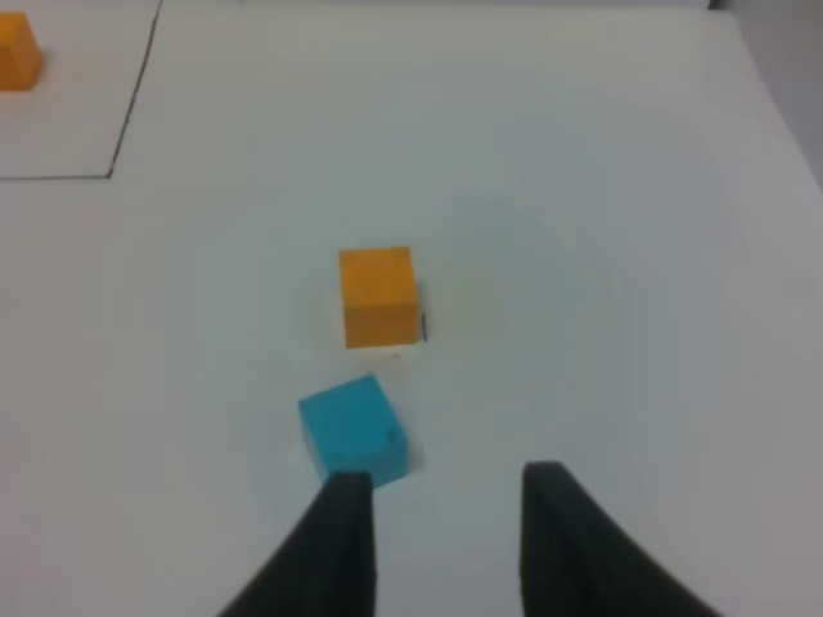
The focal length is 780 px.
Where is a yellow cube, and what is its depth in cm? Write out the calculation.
Position in the image: (381, 307)
Endpoints: (376, 248), (383, 345)
Span in pixels = √((383 - 376)² + (345 - 248)²) = 97 px
True span ≈ 5.4 cm
Depth = focal length × true span / span in pixels = 780 × 5.4 / 97 = 43.4 cm
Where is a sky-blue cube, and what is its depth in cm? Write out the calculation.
Position in the image: (352, 427)
Endpoints: (312, 453), (397, 421)
Span in pixels = √((397 - 312)² + (453 - 421)²) = 91 px
True span ≈ 4.3 cm
Depth = focal length × true span / span in pixels = 780 × 4.3 / 91 = 36.9 cm
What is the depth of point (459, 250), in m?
0.498
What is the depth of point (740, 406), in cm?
43.2
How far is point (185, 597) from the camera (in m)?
0.352
